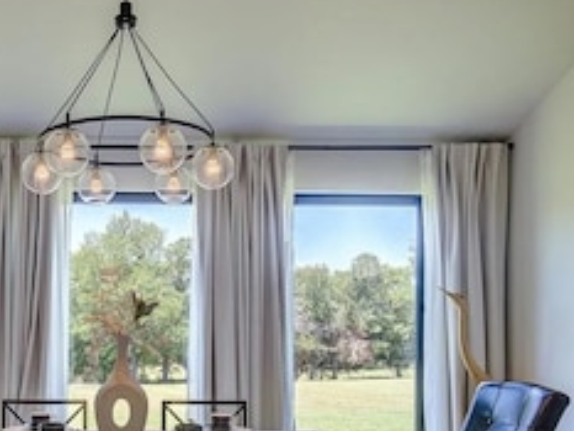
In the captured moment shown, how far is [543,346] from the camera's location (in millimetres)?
4741

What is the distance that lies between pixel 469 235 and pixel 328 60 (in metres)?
1.51

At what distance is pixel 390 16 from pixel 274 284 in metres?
1.61

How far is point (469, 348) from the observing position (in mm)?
4829

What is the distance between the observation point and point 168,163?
261cm

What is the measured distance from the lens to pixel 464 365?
4.82 meters

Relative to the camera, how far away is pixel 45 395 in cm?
414

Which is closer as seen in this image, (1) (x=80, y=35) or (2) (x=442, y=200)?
(1) (x=80, y=35)

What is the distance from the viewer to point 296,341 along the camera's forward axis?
4782 millimetres

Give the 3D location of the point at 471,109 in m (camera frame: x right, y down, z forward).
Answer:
(1.05, -0.59, 4.88)

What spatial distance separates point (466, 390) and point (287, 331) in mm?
1191

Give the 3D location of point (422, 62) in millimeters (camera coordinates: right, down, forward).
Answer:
(687, -801, 4434)

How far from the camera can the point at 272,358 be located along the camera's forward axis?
455 centimetres

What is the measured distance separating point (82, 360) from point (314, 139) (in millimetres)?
2069

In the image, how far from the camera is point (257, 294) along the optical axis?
15.0 ft

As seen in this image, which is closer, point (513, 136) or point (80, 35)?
point (80, 35)

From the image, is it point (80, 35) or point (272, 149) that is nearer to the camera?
point (80, 35)

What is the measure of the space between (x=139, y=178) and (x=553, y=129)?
2446 mm

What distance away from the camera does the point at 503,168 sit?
5.14 meters

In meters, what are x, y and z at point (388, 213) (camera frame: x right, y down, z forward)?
(0.63, 0.01, 5.19)

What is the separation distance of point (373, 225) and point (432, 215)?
37cm
